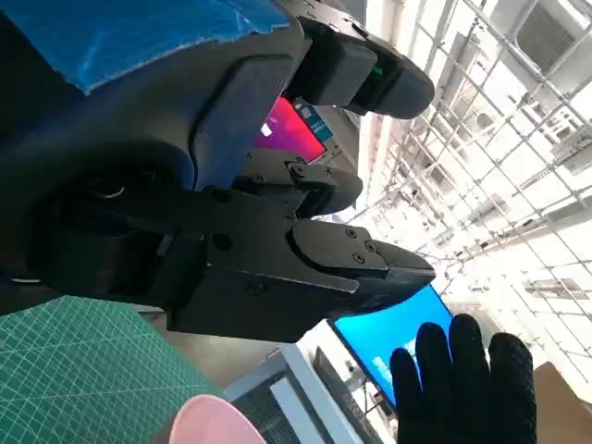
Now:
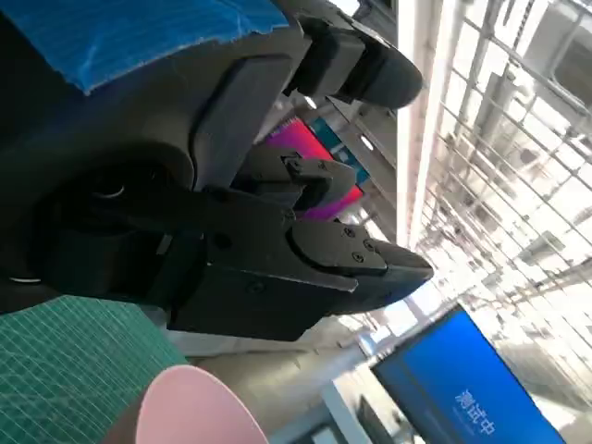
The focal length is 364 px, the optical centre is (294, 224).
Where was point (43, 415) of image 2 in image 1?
out of view
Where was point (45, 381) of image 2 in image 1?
out of view
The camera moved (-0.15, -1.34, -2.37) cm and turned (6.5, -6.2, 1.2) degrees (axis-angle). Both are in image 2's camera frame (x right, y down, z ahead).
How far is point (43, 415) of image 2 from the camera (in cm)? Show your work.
Match in image 1: out of view, so can't triangulate
Estimated depth ~ 27.4 cm
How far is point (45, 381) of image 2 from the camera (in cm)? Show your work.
Match in image 1: out of view, so can't triangulate
Estimated depth ~ 29.3 cm
